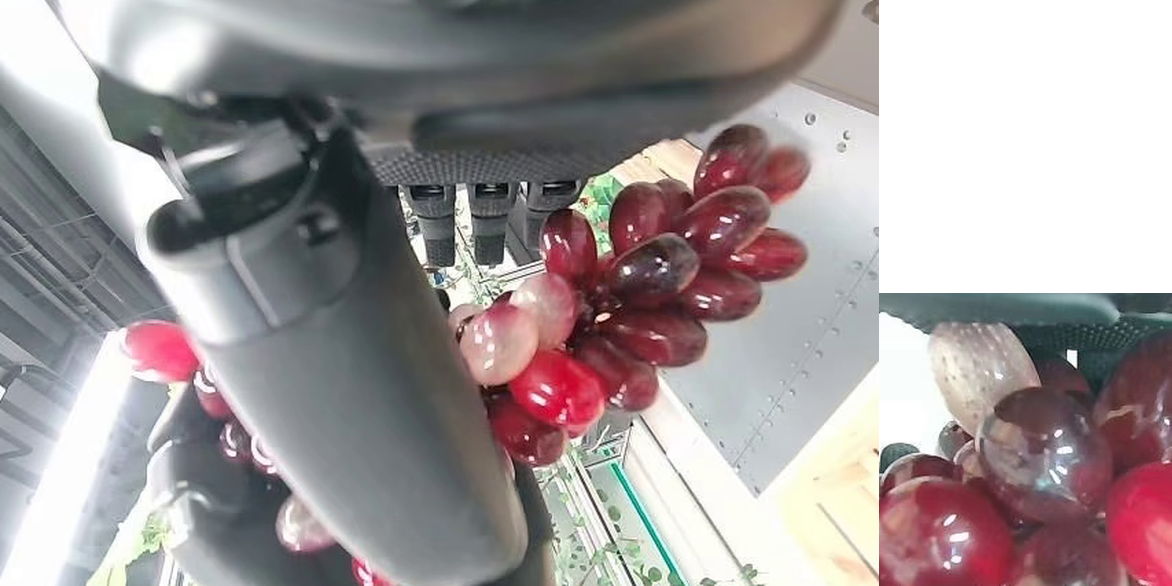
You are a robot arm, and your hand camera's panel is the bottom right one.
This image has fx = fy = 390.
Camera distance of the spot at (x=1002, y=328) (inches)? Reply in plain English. Roughly 2.8 in from the viewpoint.
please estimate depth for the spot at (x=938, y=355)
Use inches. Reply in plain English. Depth: 2.8 in.
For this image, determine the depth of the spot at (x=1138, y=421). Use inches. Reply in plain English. I'd estimate 2.5 in.
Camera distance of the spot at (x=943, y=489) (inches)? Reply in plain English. 2.4 in, roughly.
